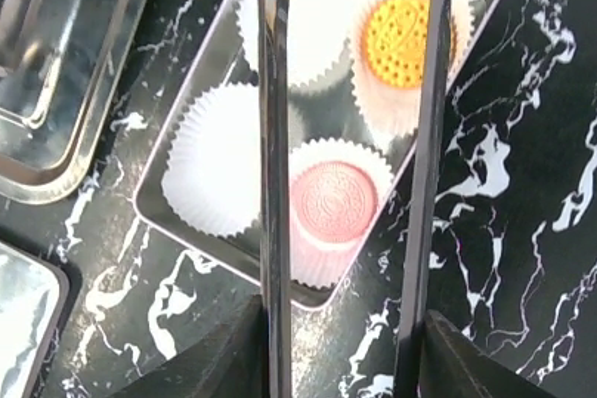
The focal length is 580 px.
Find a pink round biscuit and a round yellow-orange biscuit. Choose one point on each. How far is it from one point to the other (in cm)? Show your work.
Pink round biscuit: at (333, 197), depth: about 32.2 cm
Round yellow-orange biscuit: at (395, 30), depth: about 29.9 cm
Gap across the image: about 9.1 cm
Depth gap = 32.2 - 29.9 = 2.3 cm
Distance = sqrt(gap across the image^2 + depth gap^2) = sqrt(9.1^2 + 2.3^2) = 9.4 cm
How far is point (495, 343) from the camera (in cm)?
34.2
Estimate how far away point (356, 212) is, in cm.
32.4
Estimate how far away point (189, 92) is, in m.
0.29
